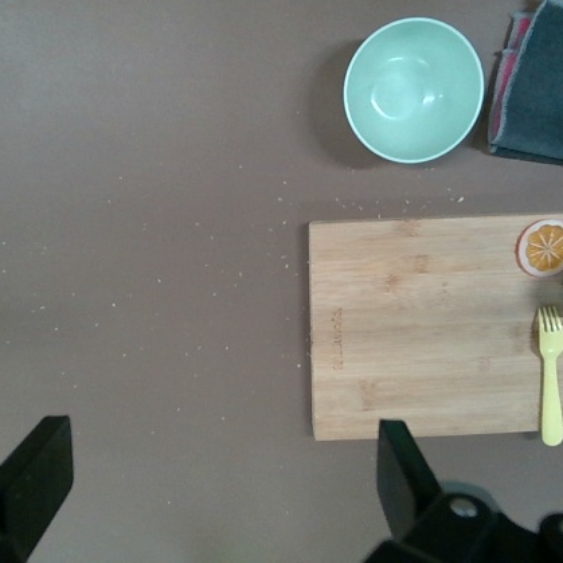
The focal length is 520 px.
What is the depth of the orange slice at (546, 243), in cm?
51.1
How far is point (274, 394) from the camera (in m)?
0.561
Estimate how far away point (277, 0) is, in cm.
47.5
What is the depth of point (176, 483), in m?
0.585
